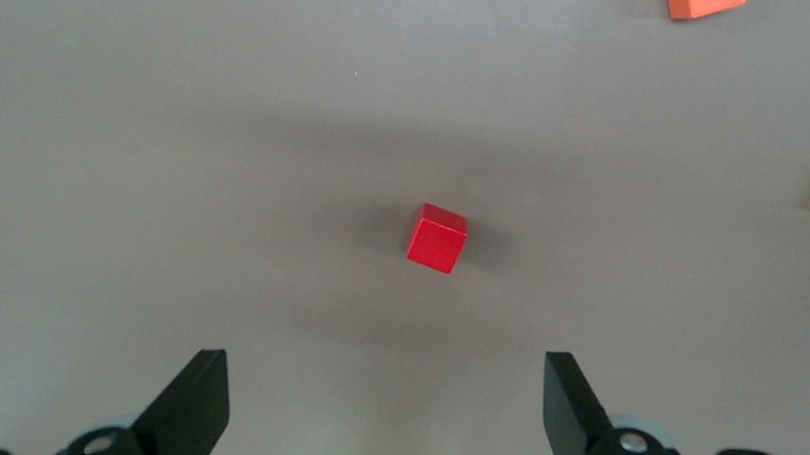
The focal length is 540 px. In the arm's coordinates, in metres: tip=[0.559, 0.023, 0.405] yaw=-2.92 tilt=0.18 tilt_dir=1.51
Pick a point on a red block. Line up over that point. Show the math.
Red block: at (437, 242)
Spot straight below the gripper: (431, 118)
Gap right in the image ≈ 0.007 m
Gap up in the image ≈ -0.111 m
Image right, in the arm's axes = (cos(yaw), sin(yaw)) = (cos(-2.92), sin(-2.92)) = (-0.976, -0.220)
Image up, in the arm's axes = (-sin(yaw), cos(yaw)) = (0.220, -0.976)
Move = gap right * image right + gap up * image up = 0.007 * (-0.976, -0.220) + (-0.111) * (0.220, -0.976) = (-0.031, 0.107) m
Target = tip + move = (0.559, 0.023) + (-0.031, 0.107) = (0.528, 0.130) m
Distance to move = sqrt((-0.031)^2 + 0.107^2) = 0.111 m
Lined up to begin with (within 0.02 m)? 0.111 >= 0.02, so no
